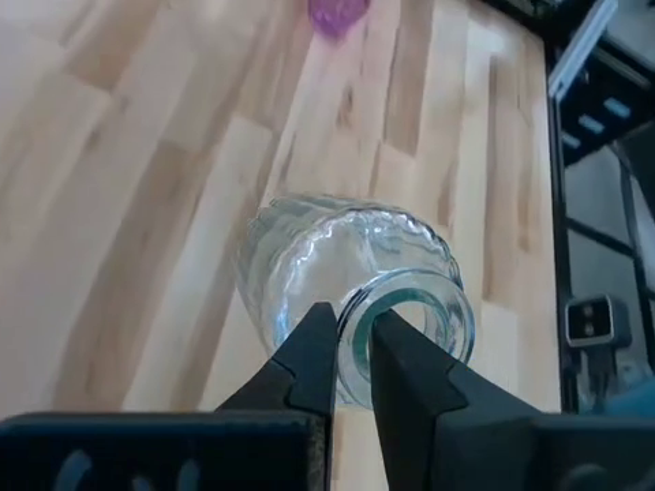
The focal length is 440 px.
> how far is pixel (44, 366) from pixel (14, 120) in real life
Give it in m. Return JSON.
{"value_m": 0.166}
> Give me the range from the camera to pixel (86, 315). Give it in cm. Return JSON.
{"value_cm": 26.8}
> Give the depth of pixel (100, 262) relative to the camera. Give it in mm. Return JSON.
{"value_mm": 282}
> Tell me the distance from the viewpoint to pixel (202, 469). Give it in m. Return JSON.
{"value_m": 0.035}
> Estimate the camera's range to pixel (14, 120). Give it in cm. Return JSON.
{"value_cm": 29.0}
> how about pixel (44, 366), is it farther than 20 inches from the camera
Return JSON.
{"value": false}
